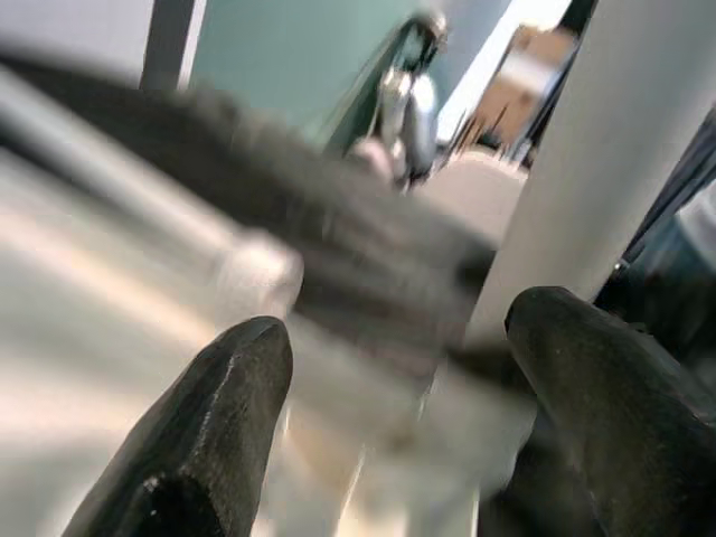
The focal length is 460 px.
Camera-to-spot at (575, 339) range?

about 80 mm

Say how far the spot at (284, 370) is from the spot at (621, 463).

about 63 mm

Which one is deeper in the image, the spot at (615, 397) or the spot at (284, 370)?

the spot at (284, 370)

How far is the spot at (615, 384) from where the picture was taken?

about 69 mm

Which is the closer of the two, the spot at (621, 463) or the spot at (536, 346)?

the spot at (621, 463)

